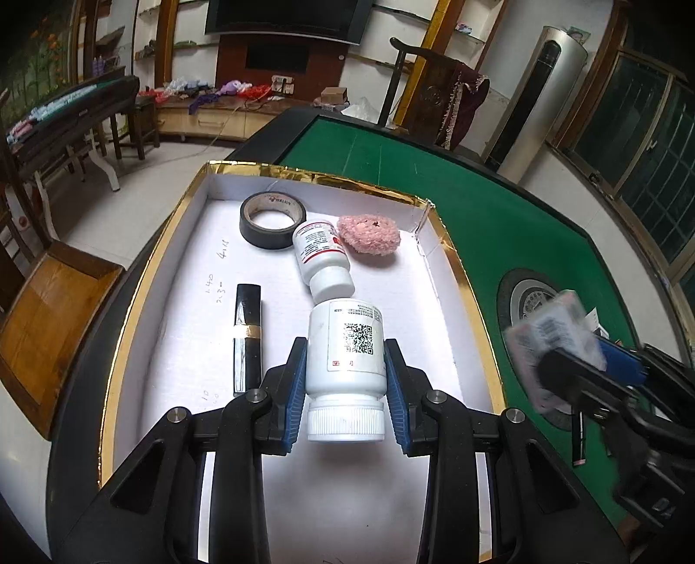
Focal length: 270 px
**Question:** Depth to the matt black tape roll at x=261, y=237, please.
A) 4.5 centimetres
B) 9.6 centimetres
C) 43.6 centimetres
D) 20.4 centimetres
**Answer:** D

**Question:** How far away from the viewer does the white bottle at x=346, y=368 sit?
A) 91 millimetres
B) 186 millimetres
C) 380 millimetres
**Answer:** A

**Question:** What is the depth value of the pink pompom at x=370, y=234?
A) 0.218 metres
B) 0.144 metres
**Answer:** A

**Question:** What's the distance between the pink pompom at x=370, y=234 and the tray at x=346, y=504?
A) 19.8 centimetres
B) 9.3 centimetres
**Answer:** A

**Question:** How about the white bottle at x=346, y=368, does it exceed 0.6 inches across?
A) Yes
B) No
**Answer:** A

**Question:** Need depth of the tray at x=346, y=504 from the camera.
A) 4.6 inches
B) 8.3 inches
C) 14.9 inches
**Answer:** A

